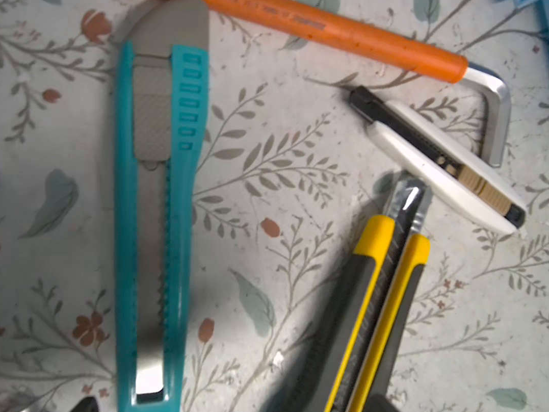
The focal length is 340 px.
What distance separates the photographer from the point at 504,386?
0.191 meters

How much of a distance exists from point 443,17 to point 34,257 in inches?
8.12

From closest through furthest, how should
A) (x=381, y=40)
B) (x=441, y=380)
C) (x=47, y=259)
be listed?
(x=47, y=259), (x=381, y=40), (x=441, y=380)

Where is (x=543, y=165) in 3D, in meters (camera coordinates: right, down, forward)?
(0.137, -0.019, 0.198)

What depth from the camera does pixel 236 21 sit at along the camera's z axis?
0.479 ft

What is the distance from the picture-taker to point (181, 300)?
129mm

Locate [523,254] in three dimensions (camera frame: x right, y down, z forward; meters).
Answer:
(0.126, 0.024, 0.194)

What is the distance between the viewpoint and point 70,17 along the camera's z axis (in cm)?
12.5

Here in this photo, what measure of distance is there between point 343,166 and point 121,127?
0.096 meters

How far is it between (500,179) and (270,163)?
0.359 ft

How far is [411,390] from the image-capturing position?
0.568 feet

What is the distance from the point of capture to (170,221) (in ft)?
0.414

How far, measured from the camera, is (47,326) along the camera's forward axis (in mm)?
122

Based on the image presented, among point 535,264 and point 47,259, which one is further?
point 535,264

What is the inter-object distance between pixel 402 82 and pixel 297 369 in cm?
13.2

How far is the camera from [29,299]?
0.394 feet

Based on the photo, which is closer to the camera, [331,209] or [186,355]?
[186,355]

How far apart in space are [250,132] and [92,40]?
0.070 m

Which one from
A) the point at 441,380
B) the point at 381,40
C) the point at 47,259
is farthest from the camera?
the point at 441,380

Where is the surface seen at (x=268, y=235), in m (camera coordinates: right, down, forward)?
(-0.003, 0.012, 0.150)

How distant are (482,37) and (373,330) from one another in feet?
0.467

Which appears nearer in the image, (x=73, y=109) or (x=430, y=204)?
(x=73, y=109)

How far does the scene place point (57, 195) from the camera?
12.3cm
